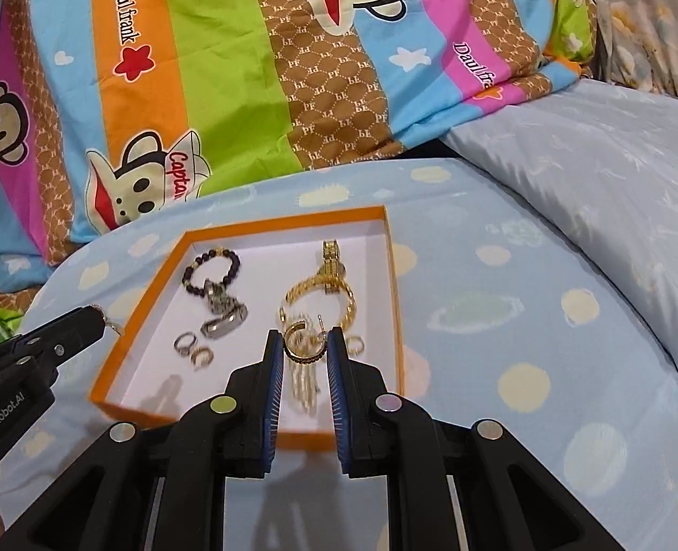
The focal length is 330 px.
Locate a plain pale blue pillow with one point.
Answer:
(625,199)

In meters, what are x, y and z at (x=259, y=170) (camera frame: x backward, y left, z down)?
(-0.428, 0.107, -0.143)

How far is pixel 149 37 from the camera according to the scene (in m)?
0.361

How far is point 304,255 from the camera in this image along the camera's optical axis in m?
0.307

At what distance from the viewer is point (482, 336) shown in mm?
210

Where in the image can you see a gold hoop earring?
[299, 345]

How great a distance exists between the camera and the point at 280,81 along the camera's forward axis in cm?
42.6

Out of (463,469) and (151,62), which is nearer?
(463,469)

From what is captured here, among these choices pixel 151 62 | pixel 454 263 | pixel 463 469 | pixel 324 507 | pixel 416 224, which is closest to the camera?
pixel 463 469

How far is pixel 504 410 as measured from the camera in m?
0.167

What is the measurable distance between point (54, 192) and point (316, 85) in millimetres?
506

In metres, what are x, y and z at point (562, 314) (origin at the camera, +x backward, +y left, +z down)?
(-0.206, -0.168, 0.030)

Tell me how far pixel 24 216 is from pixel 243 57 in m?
0.505

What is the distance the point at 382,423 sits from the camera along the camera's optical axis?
0.243ft

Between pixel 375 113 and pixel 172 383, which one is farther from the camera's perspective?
pixel 375 113

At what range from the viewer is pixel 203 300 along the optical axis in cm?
28.3

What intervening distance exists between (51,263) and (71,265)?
0.411ft

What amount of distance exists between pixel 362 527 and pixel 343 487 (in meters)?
0.026

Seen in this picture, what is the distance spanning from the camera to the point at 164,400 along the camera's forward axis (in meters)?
0.206
